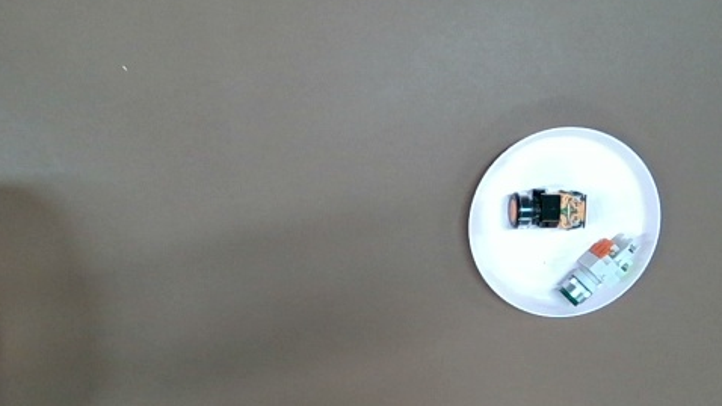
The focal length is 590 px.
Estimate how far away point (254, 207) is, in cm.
57.8
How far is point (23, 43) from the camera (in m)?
0.54
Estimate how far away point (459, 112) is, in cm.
55.7
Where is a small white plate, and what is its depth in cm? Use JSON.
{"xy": [521, 263], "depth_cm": 58.4}
